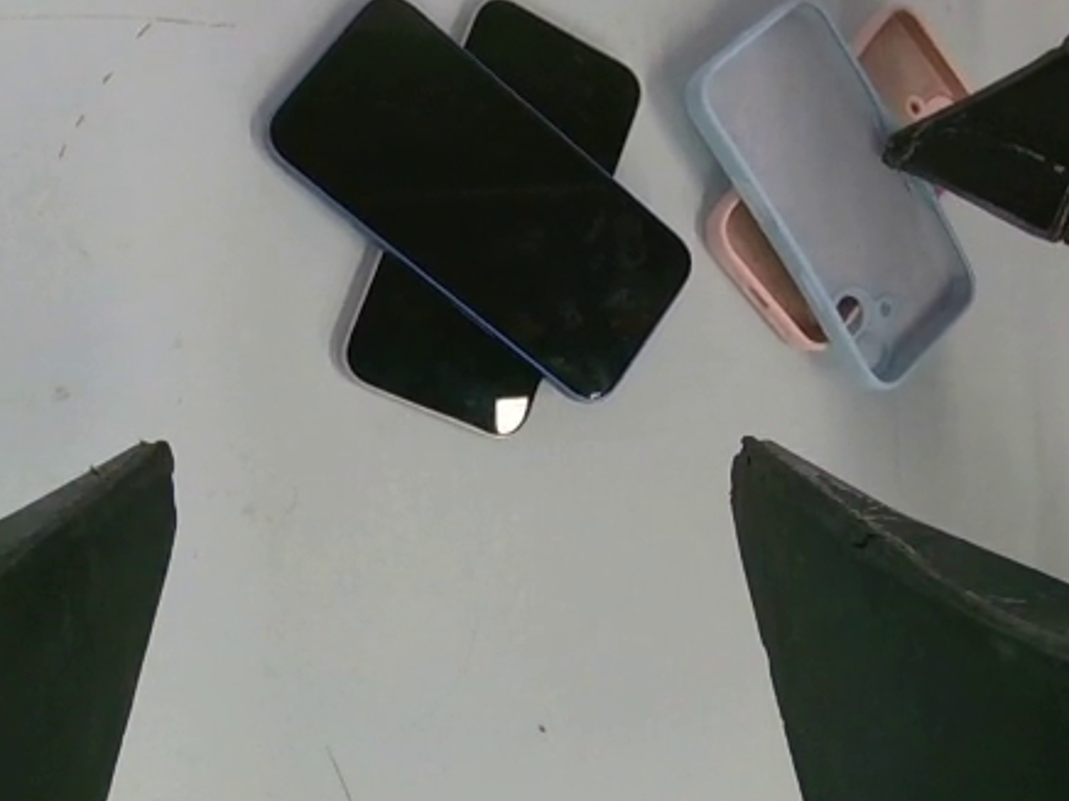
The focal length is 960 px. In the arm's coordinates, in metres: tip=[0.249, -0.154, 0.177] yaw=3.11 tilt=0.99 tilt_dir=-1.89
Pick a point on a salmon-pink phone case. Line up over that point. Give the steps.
Salmon-pink phone case: pixel (915, 79)
Where the gripper would land: (246, 430)
Offset right in the image ≈ 0.293 m
Offset up in the image ≈ 0.150 m
Image right, in the arm's axes = (cos(yaw), sin(yaw)) = (cos(3.11), sin(3.11)) = (-1.000, 0.032)
Image up, in the arm's axes = (-sin(yaw), cos(yaw)) = (-0.032, -1.000)
Move = offset right × image right + offset up × image up = 0.293 × (-1.000, 0.032) + 0.150 × (-0.032, -1.000) = (-0.298, -0.141) m
Goal = tip + move = (0.249, -0.154) + (-0.298, -0.141) = (-0.049, -0.295) m
Length of the move = √((-0.298)² + (-0.141)²) = 0.330 m
Lined up before the move (within 0.02 m)? 0.330 ≥ 0.02, so no
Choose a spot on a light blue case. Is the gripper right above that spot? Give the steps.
Light blue case: pixel (785, 109)
Where the gripper would land: (246, 430)
Offset right in the image ≈ 0.209 m
Offset up in the image ≈ 0.124 m
Image right, in the arm's axes = (cos(yaw), sin(yaw)) = (cos(3.11), sin(3.11)) = (-1.000, 0.032)
Image up, in the arm's axes = (-sin(yaw), cos(yaw)) = (-0.032, -1.000)
Move = offset right × image right + offset up × image up = 0.209 × (-1.000, 0.032) + 0.124 × (-0.032, -1.000) = (-0.213, -0.117) m
Goal = tip + move = (0.249, -0.154) + (-0.213, -0.117) = (0.036, -0.271) m
Length of the move = √((-0.213)² + (-0.117)²) = 0.243 m
Lined up (within 0.02 m)? 0.243 ≥ 0.02, so no
